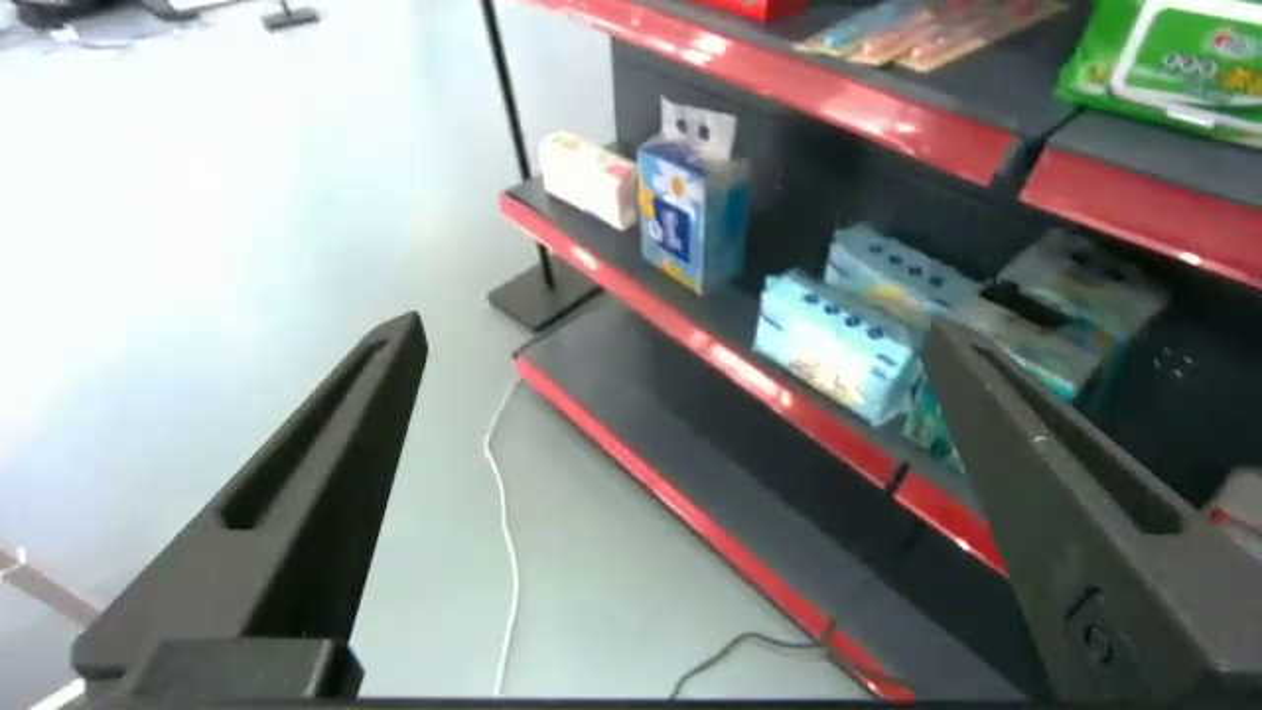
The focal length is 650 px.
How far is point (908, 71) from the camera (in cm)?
55.7
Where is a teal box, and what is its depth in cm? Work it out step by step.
Location: (695, 188)
Endpoints: (693, 148), (693, 288)
Span in the image = 288 - 148 = 140 px
Actual span ~ 21.8 cm
Depth = focal length * actual span / span in the image = 650 * 21.8 / 140 = 101.2 cm
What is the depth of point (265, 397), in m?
1.761
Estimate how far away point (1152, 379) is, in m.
0.744
